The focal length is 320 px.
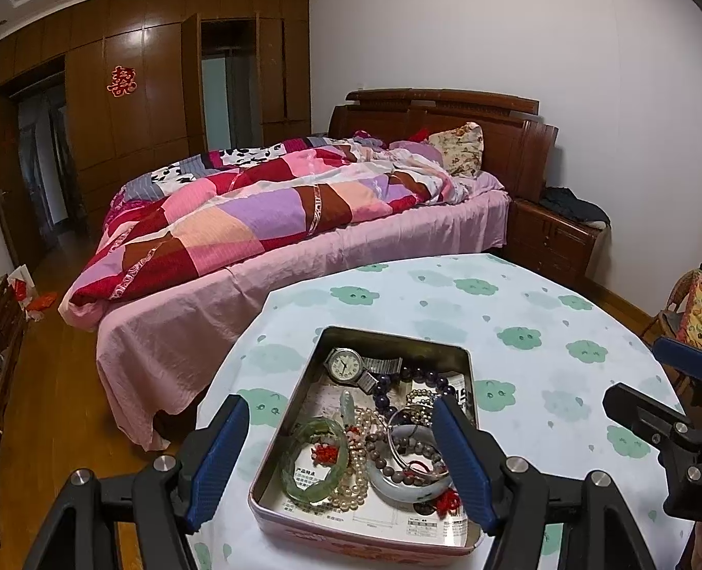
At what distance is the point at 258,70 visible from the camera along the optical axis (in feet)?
8.631

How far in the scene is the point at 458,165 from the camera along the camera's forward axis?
1648 mm

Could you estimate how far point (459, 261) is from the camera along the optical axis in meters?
0.533

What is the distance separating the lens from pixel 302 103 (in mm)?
3225

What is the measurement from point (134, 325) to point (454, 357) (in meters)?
0.737

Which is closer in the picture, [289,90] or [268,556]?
[268,556]

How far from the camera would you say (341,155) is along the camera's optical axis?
4.950 ft

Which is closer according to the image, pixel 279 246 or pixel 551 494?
pixel 551 494

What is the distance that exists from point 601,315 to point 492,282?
0.207 meters

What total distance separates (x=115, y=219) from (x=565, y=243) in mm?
2141

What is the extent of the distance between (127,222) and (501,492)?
4.570 ft

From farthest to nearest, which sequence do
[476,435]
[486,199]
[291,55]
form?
1. [291,55]
2. [486,199]
3. [476,435]

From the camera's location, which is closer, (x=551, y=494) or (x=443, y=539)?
(x=551, y=494)

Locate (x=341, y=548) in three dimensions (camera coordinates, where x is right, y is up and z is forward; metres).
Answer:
(-0.004, -0.167, 0.150)

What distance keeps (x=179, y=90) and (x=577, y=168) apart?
11.044 feet

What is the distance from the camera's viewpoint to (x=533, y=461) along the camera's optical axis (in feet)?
0.727

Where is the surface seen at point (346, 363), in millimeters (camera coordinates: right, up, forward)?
(-5, -80, 313)

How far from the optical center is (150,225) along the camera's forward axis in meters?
0.940

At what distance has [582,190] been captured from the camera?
57.96 inches

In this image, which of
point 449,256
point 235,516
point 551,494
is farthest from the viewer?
point 449,256

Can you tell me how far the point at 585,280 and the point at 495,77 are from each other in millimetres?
1409

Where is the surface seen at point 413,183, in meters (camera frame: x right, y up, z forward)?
(0.282, 0.462, 1.364)

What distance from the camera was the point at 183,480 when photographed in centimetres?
6.1
